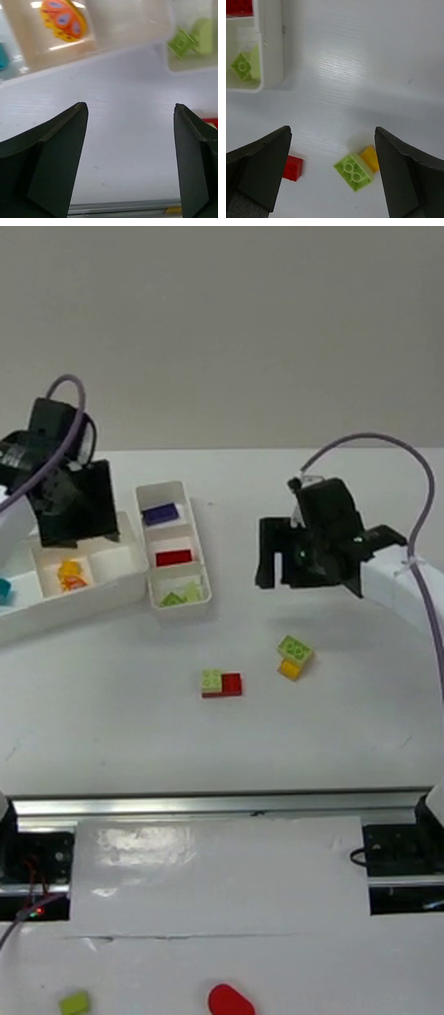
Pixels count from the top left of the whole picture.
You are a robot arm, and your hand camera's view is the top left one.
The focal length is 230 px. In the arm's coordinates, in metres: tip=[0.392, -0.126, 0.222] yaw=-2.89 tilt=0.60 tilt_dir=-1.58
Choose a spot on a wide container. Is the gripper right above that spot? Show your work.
Wide container: at (106, 9)
Where the gripper would land: (107, 51)
Error right in the picture ≈ -0.001 m
Error up in the picture ≈ 0.060 m
Picture right, in the arm's axes = (cos(yaw), sin(yaw)) = (cos(-2.89), sin(-2.89)) = (-0.969, -0.249)
Picture up, in the arm's axes = (-sin(yaw), cos(yaw)) = (0.249, -0.969)
Move = error right × picture right + error up × picture up = -0.001 × (-0.969, -0.249) + 0.060 × (0.249, -0.969) = (0.016, -0.058) m
Goal = tip + move = (0.392, -0.126) + (0.016, -0.058) = (0.408, -0.184) m
Length of the move = √(0.016² + (-0.058)²) = 0.060 m
Lined up (within 0.02 m)? 0.060 ≥ 0.02, so no
